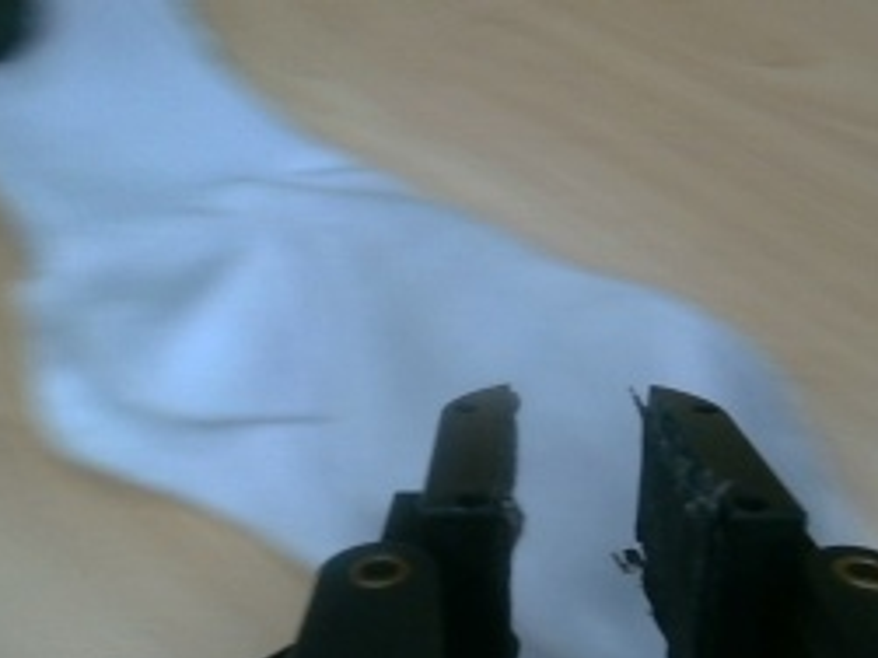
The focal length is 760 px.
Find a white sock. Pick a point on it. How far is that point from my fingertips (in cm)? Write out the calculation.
Where the fingertips would meet: at (562, 463), depth ~ 11.2 cm
White sock: at (271, 306), depth ~ 19.5 cm
Forward = object depth - fingertip depth = 19.5 - 11.2 = 8.3 cm
Right of the fingertips ~ -6.8 cm
Down from the fingertips ~ -3.5 cm
Distance = sqrt(forward**2 + right**2 + down**2) = sqrt(8.3**2 + (-6.8)**2 + (-3.5)**2) = 11.3 cm
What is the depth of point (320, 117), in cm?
21.8
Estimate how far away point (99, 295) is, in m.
0.197
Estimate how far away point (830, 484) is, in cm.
17.9
